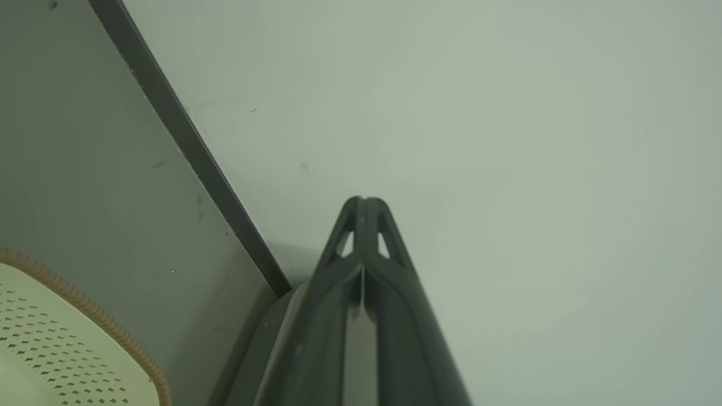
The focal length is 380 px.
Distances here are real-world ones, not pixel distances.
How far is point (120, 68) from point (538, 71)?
63.8 centimetres

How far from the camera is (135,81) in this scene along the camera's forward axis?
24.36 inches

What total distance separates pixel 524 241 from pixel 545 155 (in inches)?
7.42

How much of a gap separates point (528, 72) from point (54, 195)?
0.66 m

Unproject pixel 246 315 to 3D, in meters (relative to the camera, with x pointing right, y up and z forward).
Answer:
(-0.243, -0.241, 0.813)

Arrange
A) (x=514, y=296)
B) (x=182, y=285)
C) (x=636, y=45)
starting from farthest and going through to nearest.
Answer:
1. (x=514, y=296)
2. (x=182, y=285)
3. (x=636, y=45)

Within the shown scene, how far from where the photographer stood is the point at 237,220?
0.79m

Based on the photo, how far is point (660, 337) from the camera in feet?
2.70

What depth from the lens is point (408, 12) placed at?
1.662 feet

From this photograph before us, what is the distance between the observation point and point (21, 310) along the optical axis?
1.171ft

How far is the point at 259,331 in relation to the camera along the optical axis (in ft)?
2.48

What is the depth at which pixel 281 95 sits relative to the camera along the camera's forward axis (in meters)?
0.61

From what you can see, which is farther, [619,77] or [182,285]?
[182,285]

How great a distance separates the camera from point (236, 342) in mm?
775

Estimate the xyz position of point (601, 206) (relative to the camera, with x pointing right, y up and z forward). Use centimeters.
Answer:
(41.5, -0.6, 64.7)

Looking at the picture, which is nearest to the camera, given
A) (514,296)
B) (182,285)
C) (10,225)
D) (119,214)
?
(10,225)

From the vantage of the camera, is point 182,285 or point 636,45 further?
point 182,285

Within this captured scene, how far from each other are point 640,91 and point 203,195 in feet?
2.46

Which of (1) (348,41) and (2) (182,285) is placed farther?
(2) (182,285)

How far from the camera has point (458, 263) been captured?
775mm

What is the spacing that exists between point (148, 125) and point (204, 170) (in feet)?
0.42

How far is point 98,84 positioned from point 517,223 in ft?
2.38

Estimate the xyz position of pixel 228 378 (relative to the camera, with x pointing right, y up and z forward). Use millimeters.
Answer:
(-257, -340, 735)
